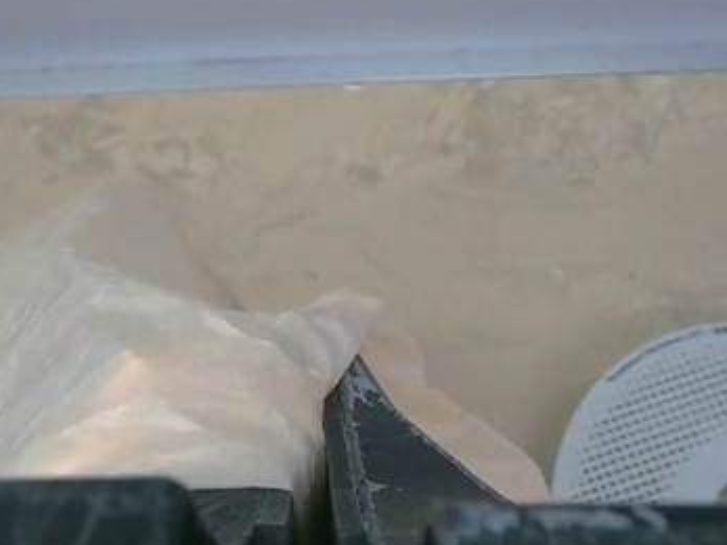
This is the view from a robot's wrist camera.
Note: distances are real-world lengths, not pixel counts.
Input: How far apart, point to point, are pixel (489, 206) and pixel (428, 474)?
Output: around 49.5 cm
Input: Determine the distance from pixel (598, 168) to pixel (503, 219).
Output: around 7.1 cm
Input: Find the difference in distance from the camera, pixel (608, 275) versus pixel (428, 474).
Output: around 46.3 cm
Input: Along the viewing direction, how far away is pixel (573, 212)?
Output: around 56.9 cm
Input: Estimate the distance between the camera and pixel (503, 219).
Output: around 56.9 cm
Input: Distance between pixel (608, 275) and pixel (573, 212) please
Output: around 4.6 cm
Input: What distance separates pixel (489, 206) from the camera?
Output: around 57.3 cm
